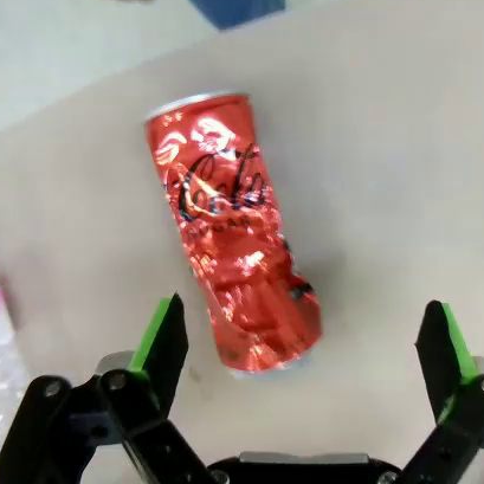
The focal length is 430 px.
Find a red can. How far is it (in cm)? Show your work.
Position in the image: (231, 230)
Edge pixels: (191, 98), (282, 366)
Size in pixels = √((282 − 191)² + (366 − 98)²) = 283 px
Real size ≈ 12.0 cm
Distance from the camera = focal length × real size ÷ size in pixels = 430 × 12.0 ÷ 283 = 18.2 cm
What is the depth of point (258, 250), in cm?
18.1
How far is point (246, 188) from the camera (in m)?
0.178
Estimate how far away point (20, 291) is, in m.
0.221
